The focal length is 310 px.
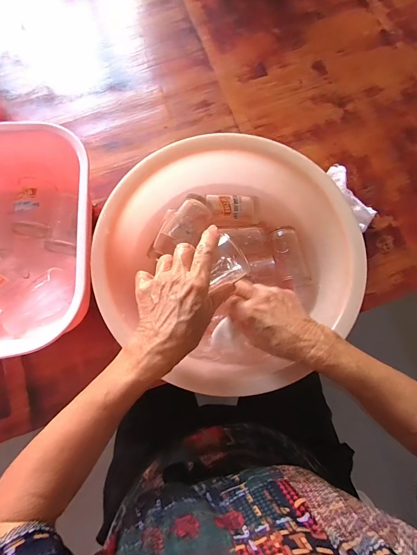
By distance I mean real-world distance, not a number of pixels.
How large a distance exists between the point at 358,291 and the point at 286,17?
1.920ft

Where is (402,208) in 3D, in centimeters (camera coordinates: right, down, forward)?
(31.6, -11.2, 51.1)

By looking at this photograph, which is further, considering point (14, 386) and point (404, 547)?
point (14, 386)

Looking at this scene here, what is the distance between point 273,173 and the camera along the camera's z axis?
439 millimetres

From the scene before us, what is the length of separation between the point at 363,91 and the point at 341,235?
350 mm

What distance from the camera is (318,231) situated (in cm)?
43.4

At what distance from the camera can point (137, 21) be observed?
1.987 ft

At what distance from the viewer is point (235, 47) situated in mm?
594

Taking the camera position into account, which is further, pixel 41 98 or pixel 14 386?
pixel 41 98

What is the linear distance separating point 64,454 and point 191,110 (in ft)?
1.787

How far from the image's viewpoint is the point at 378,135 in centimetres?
55.2

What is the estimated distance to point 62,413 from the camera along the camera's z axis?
283 mm

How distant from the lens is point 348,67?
57.0 centimetres

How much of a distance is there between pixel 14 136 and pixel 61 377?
35.2 centimetres

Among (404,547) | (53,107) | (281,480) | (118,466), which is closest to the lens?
(404,547)

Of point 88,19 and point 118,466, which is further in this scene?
point 88,19

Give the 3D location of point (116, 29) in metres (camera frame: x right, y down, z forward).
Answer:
(-0.178, -0.479, 0.605)

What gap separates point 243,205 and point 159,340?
26.7 cm

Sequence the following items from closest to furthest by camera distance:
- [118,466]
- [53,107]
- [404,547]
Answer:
[404,547] → [118,466] → [53,107]

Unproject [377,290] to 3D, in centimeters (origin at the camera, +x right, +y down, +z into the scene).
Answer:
(25.5, 2.0, 47.3)

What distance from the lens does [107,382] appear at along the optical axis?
28.1 centimetres

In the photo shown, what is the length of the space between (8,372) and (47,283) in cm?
13.6

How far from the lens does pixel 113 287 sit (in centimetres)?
38.7
